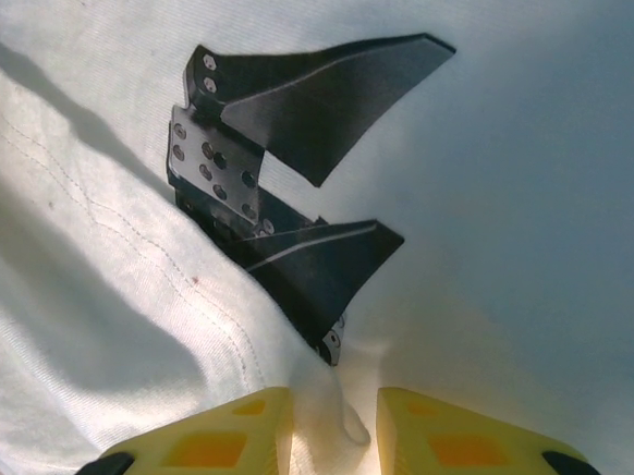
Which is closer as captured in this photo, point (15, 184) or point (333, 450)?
point (333, 450)

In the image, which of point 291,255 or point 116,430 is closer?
point 291,255

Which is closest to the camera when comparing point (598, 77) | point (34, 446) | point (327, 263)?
point (598, 77)

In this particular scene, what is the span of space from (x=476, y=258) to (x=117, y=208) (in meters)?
0.09

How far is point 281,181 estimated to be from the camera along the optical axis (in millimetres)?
92

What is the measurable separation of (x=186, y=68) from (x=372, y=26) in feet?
0.15

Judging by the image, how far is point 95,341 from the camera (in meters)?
0.12

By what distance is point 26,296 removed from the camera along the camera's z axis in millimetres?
123

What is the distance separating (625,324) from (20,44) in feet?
0.53

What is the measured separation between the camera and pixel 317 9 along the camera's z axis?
7.9 cm

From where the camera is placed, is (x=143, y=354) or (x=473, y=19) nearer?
(x=473, y=19)

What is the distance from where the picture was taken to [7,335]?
119 millimetres

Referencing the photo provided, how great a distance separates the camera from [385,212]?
0.08 meters

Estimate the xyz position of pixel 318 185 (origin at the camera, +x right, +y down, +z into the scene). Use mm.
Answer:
(0, -11, 87)

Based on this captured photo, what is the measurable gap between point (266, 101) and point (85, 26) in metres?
0.06

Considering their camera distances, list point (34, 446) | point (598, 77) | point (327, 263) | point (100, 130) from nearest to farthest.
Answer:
point (598, 77)
point (327, 263)
point (100, 130)
point (34, 446)

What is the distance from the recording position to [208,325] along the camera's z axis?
106 mm

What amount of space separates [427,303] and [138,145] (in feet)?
0.27

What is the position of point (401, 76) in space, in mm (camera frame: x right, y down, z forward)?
(15, -28, 75)

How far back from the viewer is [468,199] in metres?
0.07

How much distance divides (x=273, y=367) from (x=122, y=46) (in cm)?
8.5

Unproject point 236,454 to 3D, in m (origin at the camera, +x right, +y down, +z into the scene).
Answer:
(-0.013, 0.036, 0.069)

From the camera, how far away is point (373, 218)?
3.28 inches
